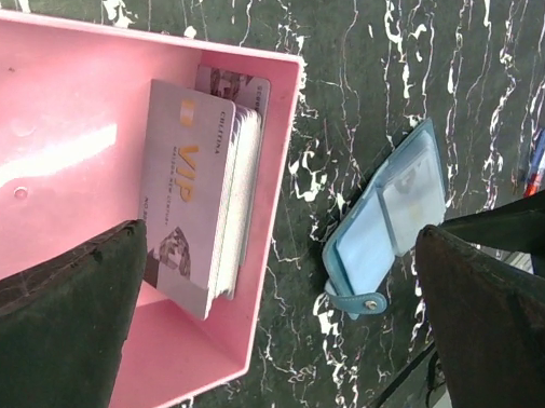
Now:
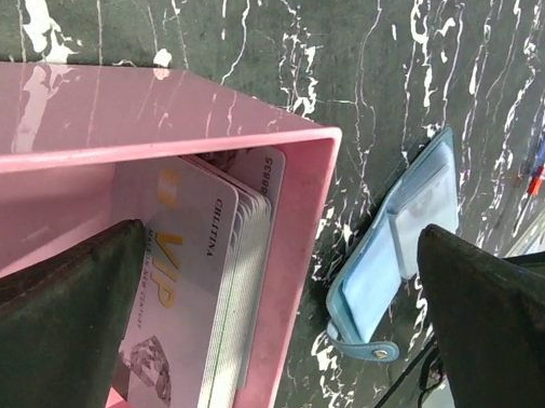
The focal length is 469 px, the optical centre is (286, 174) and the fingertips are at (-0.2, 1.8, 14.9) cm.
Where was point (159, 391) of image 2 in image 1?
[181, 269]
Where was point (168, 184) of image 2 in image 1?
[188, 109]
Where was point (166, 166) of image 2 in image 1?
[185, 96]
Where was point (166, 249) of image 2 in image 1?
[186, 158]
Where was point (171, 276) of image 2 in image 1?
[189, 177]
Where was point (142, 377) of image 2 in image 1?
[169, 263]
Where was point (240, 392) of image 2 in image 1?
[240, 271]
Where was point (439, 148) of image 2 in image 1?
[421, 135]
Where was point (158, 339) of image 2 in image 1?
[180, 228]
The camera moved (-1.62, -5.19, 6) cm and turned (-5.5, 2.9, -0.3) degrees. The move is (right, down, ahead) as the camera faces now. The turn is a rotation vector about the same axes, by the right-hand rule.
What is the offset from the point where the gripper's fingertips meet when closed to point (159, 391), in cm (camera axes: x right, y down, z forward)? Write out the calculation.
Same point in image 1: (181, 269)
Lens distortion: small
Corrected for the turn = (181, 269) rotated by (5.5, -2.9, 0.3) degrees = (157, 223)
Disparity in y = 223 - 391 = -168 px
Pixels from centre = 223 - 174 = 49 px
Depth = (focal length × move down - pixels from centre × move ahead) / disparity = (469 × (-5.19) - 49 × 6) / (-168) = (-2434.11 - 294) / (-168) = -2728.11 / (-168) = 16.2 cm
Right of the camera = (x - centre x) × depth / focal length = (159 - 286) × 16.2 / 469 = -4.4 cm
Down from the camera = (y - centre y) × depth / focal length = (391 - 174) × 16.2 / 469 = 7.5 cm
Offset = (right, down, depth) - fingertips = (-4.4, 7.5, 16.2) - (-0.2, 1.8, 14.9) = (-4.2, 5.7, 1.3) cm
If I closed now, would that point be between the fingertips? no
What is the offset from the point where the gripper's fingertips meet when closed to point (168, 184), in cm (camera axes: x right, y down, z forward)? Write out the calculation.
Same point in image 1: (188, 109)
Lens distortion: small
Corrected for the turn = (188, 109) rotated by (5.5, -2.9, 0.3) degrees = (161, 61)
Disparity in y = 61 - 184 = -123 px
Pixels from centre = 61 - 174 = -113 px
Depth = (focal length × move down - pixels from centre × move ahead) / disparity = (469 × (-5.19) - (-113) × 6) / (-123) = (-2434.11 - (-678)) / (-123) = -1756.11 / (-123) = 14.3 cm
Right of the camera = (x - centre x) × depth / focal length = (168 - 286) × 14.3 / 469 = -3.6 cm
Down from the camera = (y - centre y) × depth / focal length = (184 - 174) × 14.3 / 469 = 0.3 cm
Offset = (right, down, depth) - fingertips = (-3.6, 0.3, 14.3) - (-0.2, 1.8, 14.9) = (-3.4, -1.5, -0.6) cm
If I closed now, would that point be between the fingertips? maybe
